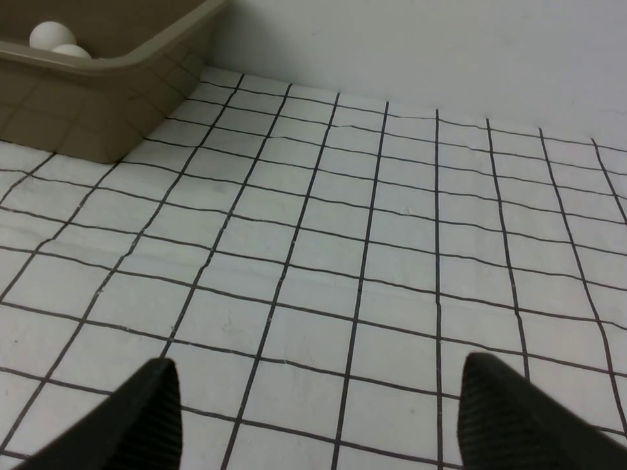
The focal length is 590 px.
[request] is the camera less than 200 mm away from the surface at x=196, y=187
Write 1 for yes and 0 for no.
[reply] 0
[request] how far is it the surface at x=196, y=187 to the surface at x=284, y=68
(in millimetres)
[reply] 210 mm
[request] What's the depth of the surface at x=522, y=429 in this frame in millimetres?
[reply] 91 mm
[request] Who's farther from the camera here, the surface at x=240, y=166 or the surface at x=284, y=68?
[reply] the surface at x=284, y=68
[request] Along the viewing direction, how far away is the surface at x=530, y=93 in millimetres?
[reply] 551 mm
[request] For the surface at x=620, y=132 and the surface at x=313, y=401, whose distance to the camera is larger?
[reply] the surface at x=620, y=132
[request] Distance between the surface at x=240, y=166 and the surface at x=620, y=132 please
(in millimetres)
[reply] 357 mm
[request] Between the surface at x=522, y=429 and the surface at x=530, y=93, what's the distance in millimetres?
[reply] 515 mm
